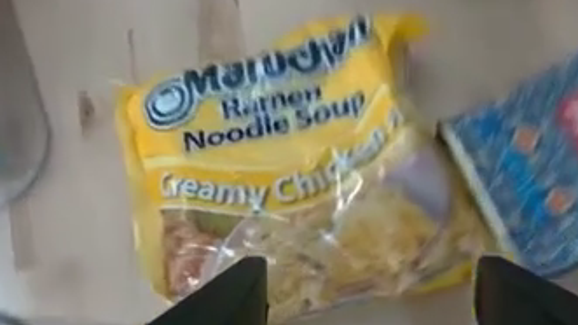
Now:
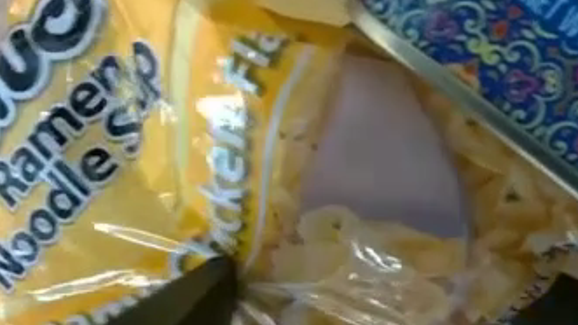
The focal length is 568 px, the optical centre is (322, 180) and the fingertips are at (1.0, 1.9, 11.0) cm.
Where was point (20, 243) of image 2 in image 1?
[215, 135]
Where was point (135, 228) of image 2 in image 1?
[272, 160]
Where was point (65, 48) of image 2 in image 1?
[298, 73]
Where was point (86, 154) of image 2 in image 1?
[280, 119]
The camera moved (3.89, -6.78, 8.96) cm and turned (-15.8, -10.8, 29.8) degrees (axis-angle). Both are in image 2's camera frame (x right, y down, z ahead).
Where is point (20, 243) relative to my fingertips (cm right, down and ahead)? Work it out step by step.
Match in image 1: (215, 135)
Lens distortion: small
Corrected for the turn = (215, 135) rotated by (15.8, 10.8, -29.8) degrees = (267, 14)
Shift in x = 267 - 20 = 247 px
Pixels from centre = 267 - 322 = -55 px
Depth = (focal length * move right - pixels from centre * move ahead) / shift = (568 * 3.89 - (-55) * 8.96) / 247 = (2209.52 - (-492.8)) / 247 = 2702.32 / 247 = 10.9 cm
Right of the camera = (x - centre x) * depth / focal length = (20 - 322) * 10.9 / 568 = -5.8 cm
Down from the camera = (y - centre y) * depth / focal length = (243 - 180) * 10.9 / 568 = 1.2 cm
Offset = (right, down, depth) - fingertips = (-5.8, 1.2, 10.9) - (1.0, 1.9, 11.0) = (-6.8, -0.7, -0.1) cm
Between the fingers? no
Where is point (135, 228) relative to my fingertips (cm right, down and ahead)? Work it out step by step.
Match in image 1: (272, 160)
Lens distortion: small
Corrected for the turn = (272, 160) rotated by (15.8, 10.8, -29.8) degrees = (330, 6)
Shift in y = 6 - 228 = -222 px
Pixels from centre = 6 - 180 = -174 px
Depth = (focal length * move down - pixels from centre * move ahead) / shift = (568 * (-6.78) - (-174) * 8.96) / (-222) = (-3851.04 - (-1559.04)) / (-222) = -2292 / (-222) = 10.3 cm
Right of the camera = (x - centre x) * depth / focal length = (135 - 322) * 10.3 / 568 = -3.4 cm
Down from the camera = (y - centre y) * depth / focal length = (228 - 180) * 10.3 / 568 = 0.9 cm
Offset = (right, down, depth) - fingertips = (-3.4, 0.9, 10.3) - (1.0, 1.9, 11.0) = (-4.4, -1.0, -0.7) cm
Between the fingers? maybe
